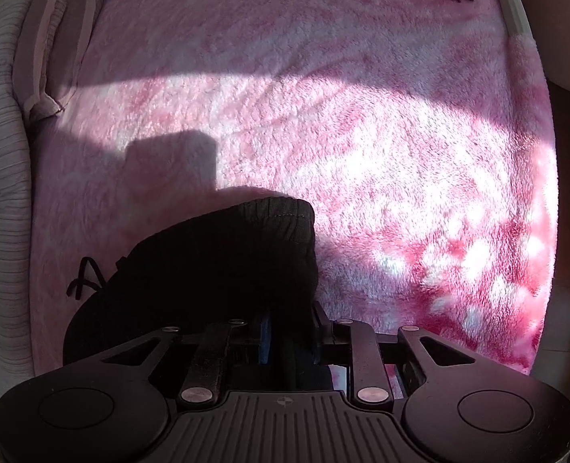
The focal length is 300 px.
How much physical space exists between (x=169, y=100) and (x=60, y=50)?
473 millimetres

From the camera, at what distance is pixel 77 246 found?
0.367 metres

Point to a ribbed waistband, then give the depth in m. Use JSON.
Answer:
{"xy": [281, 212], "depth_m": 0.179}

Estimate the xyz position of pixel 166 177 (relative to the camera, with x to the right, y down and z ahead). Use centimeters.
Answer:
(-11.3, -5.2, 26.8)

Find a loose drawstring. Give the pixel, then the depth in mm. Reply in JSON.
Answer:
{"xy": [84, 280], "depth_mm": 340}

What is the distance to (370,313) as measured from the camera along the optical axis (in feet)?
0.539

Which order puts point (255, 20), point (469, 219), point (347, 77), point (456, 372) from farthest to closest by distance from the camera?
1. point (255, 20)
2. point (347, 77)
3. point (469, 219)
4. point (456, 372)

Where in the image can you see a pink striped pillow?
(48,39)

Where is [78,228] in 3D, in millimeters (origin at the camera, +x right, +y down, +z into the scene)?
(-303, -6, 368)

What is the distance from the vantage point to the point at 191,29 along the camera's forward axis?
282 mm

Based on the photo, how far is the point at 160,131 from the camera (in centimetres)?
28.2

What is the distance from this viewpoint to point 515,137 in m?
0.129

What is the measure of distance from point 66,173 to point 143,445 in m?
0.543

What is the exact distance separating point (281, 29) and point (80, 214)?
36.5 centimetres

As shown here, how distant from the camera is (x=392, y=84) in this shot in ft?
0.541

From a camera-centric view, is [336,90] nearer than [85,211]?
Yes

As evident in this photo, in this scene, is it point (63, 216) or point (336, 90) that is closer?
point (336, 90)

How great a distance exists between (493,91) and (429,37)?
0.180ft

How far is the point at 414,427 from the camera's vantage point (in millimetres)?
45

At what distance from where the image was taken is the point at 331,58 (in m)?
0.187
